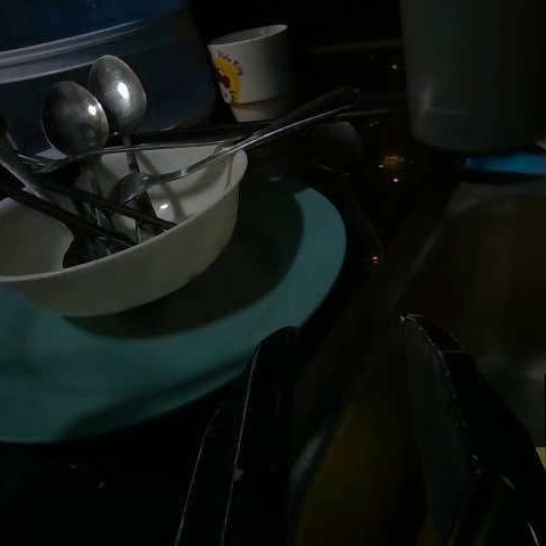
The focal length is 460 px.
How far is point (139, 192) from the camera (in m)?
0.28
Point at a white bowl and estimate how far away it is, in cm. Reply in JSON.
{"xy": [13, 247], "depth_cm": 24.8}
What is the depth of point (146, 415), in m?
0.18
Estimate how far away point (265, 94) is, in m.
0.47
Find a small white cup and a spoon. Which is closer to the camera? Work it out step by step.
Small white cup: pixel (250, 59), depth ≈ 45.5 cm
Spoon: pixel (114, 82), depth ≈ 29.2 cm
Comparison: 29.2 < 45.5
Closer: spoon
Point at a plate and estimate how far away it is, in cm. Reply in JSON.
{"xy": [38, 375], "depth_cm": 21.6}
